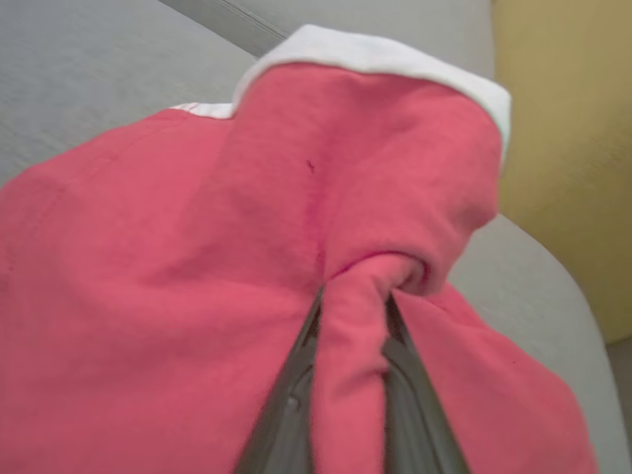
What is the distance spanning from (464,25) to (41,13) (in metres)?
0.695

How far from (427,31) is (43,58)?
51.6cm

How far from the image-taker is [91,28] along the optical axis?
244mm

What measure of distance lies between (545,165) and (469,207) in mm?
422

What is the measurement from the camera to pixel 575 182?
39.2cm

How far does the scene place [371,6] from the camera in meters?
0.507

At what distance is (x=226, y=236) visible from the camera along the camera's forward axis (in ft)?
0.350

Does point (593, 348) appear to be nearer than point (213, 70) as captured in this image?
No

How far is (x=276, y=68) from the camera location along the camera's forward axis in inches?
4.77

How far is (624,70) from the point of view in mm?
383

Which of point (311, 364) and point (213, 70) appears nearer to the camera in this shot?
point (311, 364)

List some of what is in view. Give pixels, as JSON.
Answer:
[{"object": "red garment", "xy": [169, 262]}, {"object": "white waistband", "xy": [380, 56]}]

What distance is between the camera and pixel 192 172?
13.0cm

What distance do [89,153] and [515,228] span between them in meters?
0.375

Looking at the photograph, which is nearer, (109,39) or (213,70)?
(109,39)

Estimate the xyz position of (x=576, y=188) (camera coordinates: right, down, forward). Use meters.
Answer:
(0.293, -0.056, 0.393)

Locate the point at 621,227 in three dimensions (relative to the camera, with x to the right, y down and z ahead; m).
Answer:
(0.344, -0.012, 0.384)

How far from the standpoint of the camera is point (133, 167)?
0.428 ft
